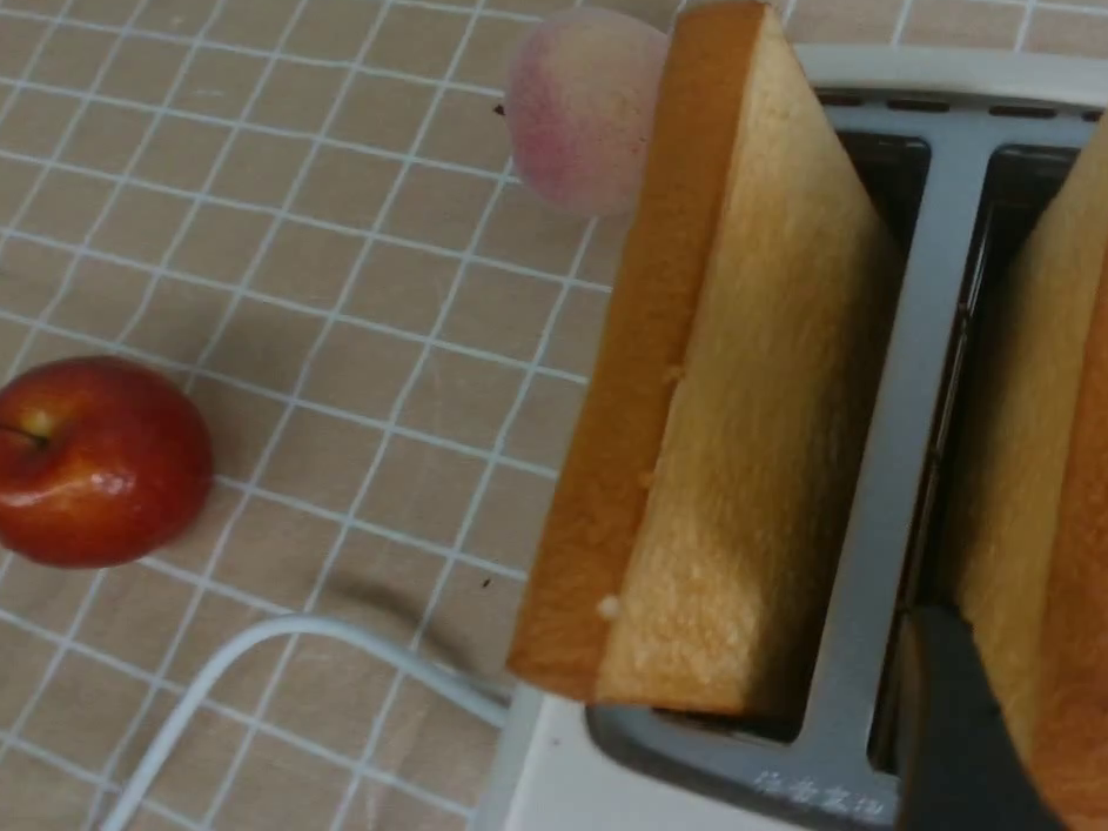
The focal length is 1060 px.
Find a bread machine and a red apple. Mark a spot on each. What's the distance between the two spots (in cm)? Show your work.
Bread machine: at (962, 124), depth: about 22.8 cm
Red apple: at (89, 453), depth: about 37.2 cm
Difference in the image plane: about 27.6 cm
Depth difference = 37.2 - 22.8 = 14.4 cm
Distance = sqrt(difference in the image plane^2 + depth difference^2) = sqrt(27.6^2 + 14.4^2) = 31.1 cm
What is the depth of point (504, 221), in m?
0.443
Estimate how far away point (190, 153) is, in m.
0.506
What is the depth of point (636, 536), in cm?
15.4
